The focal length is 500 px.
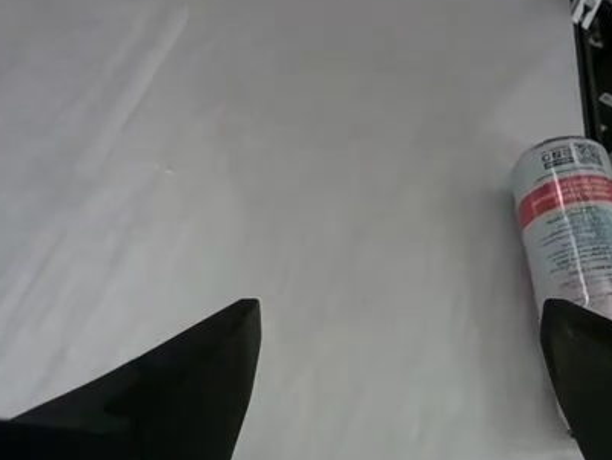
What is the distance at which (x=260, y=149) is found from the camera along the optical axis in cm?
27.0

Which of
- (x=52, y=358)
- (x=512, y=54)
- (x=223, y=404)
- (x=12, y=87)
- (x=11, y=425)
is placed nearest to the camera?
(x=11, y=425)

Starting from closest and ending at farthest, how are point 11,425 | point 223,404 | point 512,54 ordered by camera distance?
point 11,425 < point 223,404 < point 512,54

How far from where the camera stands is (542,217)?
0.834ft

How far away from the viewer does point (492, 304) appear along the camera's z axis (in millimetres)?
264

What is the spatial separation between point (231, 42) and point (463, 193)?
0.551ft

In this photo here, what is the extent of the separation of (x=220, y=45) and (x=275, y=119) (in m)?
0.060

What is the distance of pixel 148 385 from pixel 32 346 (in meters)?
0.150

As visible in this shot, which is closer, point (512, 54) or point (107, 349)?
point (107, 349)

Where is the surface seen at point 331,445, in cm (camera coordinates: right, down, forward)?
(1.1, 9.0, 20.5)

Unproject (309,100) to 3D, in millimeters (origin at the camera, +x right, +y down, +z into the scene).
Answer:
(3, -78, 297)

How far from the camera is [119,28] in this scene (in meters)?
0.281

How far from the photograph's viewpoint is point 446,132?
321 millimetres

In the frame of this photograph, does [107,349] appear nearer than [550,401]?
Yes

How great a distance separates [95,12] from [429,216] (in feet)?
0.712

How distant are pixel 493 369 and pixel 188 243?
0.536 feet

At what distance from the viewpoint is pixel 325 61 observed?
319mm

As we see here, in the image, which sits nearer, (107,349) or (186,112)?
(107,349)

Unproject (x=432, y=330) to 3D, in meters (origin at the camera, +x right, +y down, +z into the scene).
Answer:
(0.065, 0.051, 0.246)

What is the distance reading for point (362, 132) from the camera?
298 mm

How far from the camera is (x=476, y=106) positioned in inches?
13.56

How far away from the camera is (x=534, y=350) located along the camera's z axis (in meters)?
0.258

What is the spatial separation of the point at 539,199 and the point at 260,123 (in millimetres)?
159
